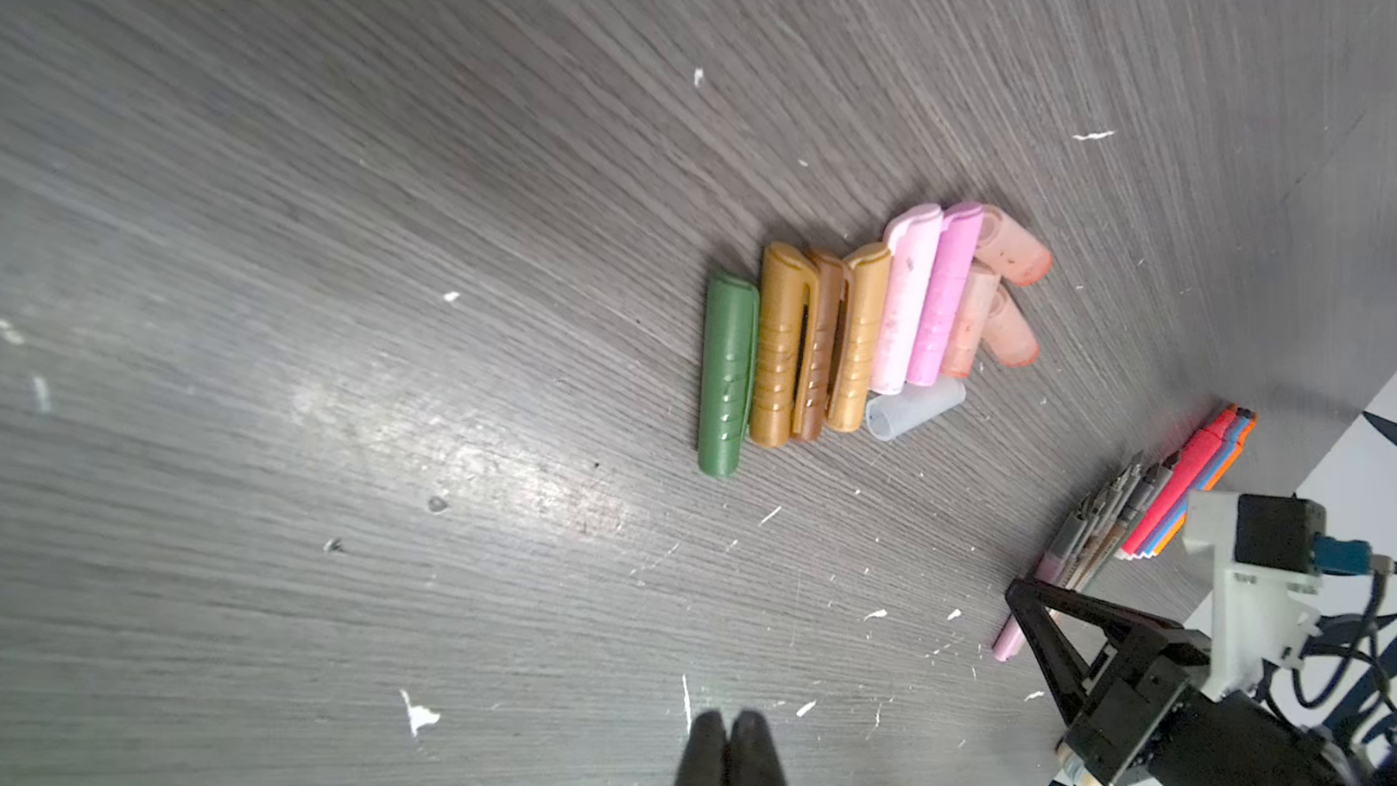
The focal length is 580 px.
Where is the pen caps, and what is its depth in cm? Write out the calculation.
Pixel: (861, 337)
Edges: (849, 432), (868, 245)
Size in pixels = sqrt((868 - 849)^2 + (432 - 245)^2) = 188 px
Real size: about 5.8 cm
Distance from the camera = focal length * real size / size in pixels = 580 * 5.8 / 188 = 17.9 cm
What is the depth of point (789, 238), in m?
0.168
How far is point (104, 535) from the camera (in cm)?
11.9
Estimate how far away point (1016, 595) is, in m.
0.351
